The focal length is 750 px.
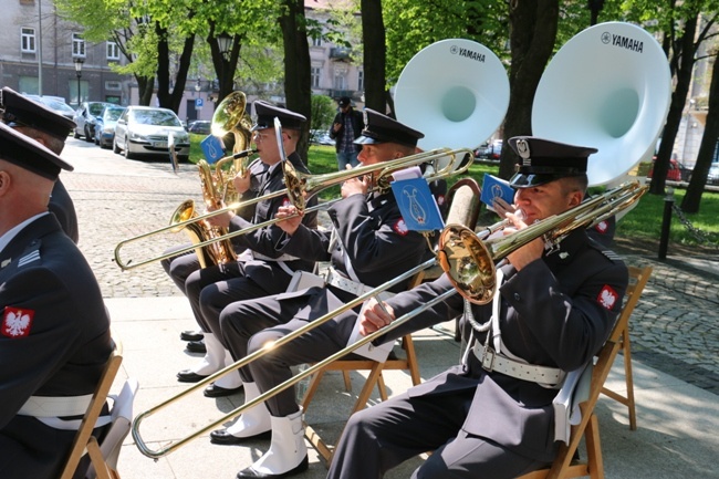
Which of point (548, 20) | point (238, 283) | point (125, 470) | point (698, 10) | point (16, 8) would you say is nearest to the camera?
point (125, 470)

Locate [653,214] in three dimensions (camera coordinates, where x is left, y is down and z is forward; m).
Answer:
(-6.08, -0.53, 15.62)

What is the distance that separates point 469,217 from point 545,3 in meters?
7.87

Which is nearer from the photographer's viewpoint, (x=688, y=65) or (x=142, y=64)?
(x=688, y=65)

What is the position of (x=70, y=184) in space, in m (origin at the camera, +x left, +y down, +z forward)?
(5.56, -1.06, 14.48)

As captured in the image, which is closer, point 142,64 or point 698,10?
point 698,10

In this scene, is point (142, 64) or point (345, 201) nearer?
point (345, 201)

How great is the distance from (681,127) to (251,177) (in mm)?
48359

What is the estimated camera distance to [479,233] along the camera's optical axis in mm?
2762

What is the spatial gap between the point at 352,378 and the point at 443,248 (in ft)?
8.40

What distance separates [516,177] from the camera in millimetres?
2959

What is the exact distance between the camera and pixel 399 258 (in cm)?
398

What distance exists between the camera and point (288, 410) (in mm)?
3633

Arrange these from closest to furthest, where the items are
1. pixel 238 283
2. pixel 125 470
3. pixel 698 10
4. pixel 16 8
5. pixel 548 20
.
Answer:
pixel 125 470, pixel 238 283, pixel 548 20, pixel 698 10, pixel 16 8

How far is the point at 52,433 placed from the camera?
244 cm

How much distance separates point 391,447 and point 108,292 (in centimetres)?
470

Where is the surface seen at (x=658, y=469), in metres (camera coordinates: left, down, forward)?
(-1.56, 1.20, 3.93)

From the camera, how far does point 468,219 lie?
10.3 feet

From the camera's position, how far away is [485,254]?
2.53 m

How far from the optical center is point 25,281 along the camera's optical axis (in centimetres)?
227

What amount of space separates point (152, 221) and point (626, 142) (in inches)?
321

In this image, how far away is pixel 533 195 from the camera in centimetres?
290

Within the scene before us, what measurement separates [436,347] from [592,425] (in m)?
2.87
